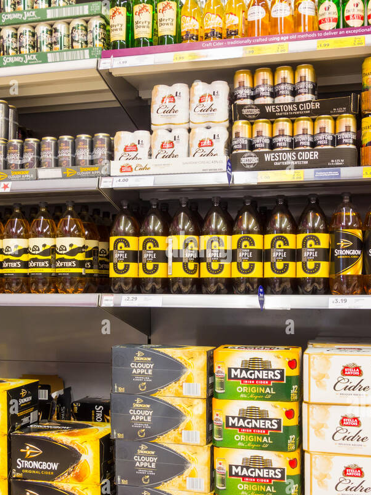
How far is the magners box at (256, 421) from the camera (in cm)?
186.7
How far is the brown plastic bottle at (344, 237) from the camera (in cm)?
192.0
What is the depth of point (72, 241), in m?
2.13
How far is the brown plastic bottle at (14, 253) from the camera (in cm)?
220.1
